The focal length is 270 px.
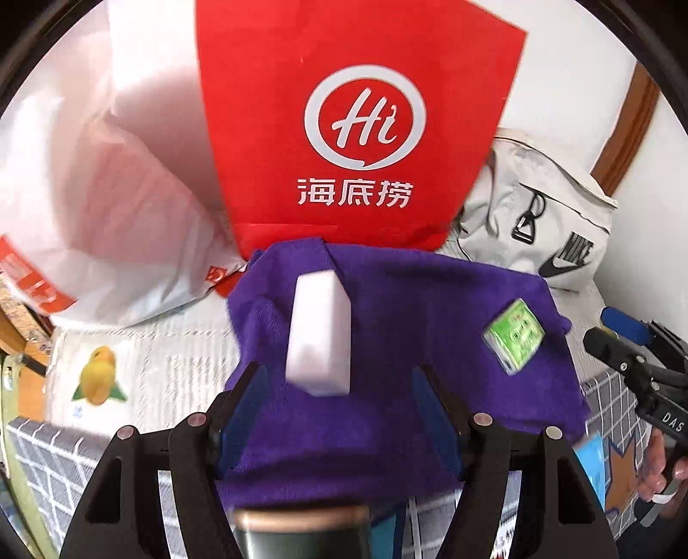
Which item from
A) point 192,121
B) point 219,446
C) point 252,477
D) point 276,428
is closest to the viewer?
point 219,446

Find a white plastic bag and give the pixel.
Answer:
(108,207)

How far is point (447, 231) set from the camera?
0.26 metres

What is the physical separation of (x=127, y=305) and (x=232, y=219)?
0.12 meters

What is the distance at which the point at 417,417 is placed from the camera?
19.4cm

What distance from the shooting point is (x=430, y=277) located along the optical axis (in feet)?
0.86

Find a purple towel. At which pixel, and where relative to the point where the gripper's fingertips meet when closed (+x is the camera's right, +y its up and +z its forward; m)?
(387,327), offset (0.044, 0.009, 0.107)

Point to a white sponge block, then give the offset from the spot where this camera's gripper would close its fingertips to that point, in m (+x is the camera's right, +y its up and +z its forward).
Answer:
(320,336), offset (-0.011, 0.011, 0.038)

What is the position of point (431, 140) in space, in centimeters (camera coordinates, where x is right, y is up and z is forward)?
(7.1, 12.0, 16.6)

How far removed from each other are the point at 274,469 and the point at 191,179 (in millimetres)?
270

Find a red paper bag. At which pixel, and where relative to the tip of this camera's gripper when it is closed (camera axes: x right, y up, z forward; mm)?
(357, 129), offset (13, 153, 26)

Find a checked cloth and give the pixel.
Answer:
(56, 465)

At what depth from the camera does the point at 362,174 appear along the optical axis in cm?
19.1

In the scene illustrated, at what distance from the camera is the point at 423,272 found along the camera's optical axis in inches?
10.18

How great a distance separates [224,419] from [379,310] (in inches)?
7.49

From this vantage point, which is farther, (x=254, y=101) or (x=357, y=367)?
(x=357, y=367)

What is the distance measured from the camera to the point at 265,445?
14.9cm

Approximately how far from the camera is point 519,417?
19.8 centimetres

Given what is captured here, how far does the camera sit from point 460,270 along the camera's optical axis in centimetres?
25.8

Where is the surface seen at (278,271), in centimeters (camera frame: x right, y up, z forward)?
(-5.2, 2.4, 22.3)

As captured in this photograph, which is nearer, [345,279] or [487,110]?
[487,110]

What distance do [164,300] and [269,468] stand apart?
16.4cm
